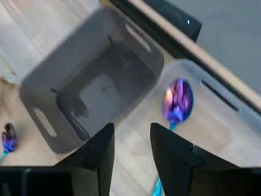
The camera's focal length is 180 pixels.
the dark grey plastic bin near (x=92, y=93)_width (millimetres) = 201
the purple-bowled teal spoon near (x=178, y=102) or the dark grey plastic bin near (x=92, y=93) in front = purple-bowled teal spoon
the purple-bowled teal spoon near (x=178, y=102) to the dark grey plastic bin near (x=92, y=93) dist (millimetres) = 154
